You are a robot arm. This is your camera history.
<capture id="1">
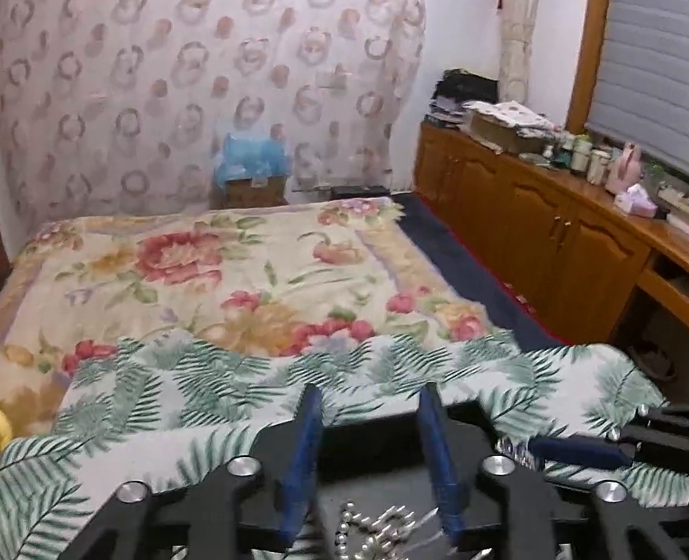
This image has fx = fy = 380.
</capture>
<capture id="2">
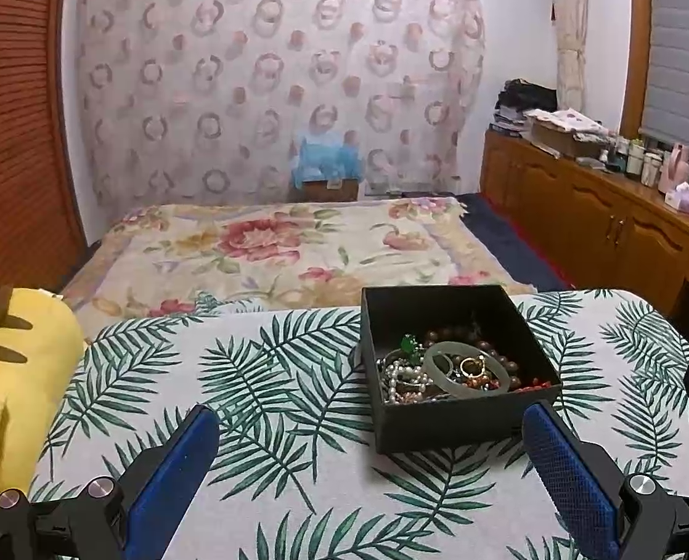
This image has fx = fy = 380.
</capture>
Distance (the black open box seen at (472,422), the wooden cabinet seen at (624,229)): 1442 millimeters.
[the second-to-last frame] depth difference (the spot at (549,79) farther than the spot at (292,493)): 1546 millimeters.
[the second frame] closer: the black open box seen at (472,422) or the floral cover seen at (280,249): The black open box.
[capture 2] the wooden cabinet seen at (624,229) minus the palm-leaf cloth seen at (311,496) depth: 984 millimeters.
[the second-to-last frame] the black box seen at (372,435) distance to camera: 232 millimeters.
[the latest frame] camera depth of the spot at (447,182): 2215 millimeters.
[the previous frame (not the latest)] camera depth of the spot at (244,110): 1774 millimeters.
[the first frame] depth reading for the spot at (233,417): 491 millimeters.
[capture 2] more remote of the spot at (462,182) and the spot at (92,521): The spot at (462,182).
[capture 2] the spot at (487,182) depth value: 2211 millimeters.
